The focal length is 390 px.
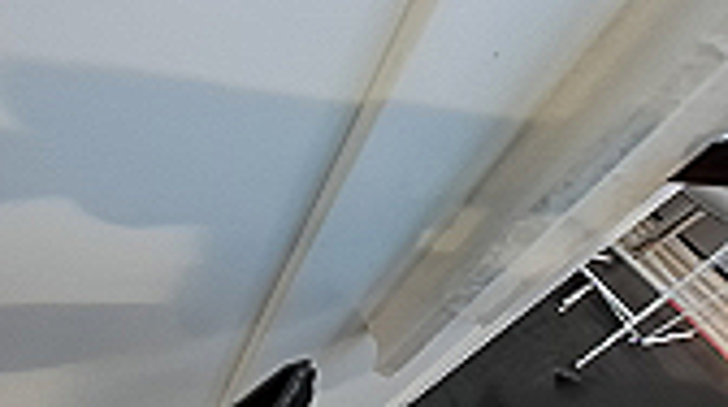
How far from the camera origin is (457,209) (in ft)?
0.553

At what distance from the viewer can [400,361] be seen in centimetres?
19.9

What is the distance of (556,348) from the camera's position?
5.316 feet

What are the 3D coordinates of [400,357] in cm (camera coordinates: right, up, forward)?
(2.1, -7.2, 19.6)

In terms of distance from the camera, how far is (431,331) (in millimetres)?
180

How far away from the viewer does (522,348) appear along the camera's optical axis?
1545 mm

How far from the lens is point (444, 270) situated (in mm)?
175

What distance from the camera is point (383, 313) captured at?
0.205 meters

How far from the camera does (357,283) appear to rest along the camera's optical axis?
18.3cm

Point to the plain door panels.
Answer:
(197,197)

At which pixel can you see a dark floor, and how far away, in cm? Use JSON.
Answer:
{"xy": [522, 370], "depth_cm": 146.5}
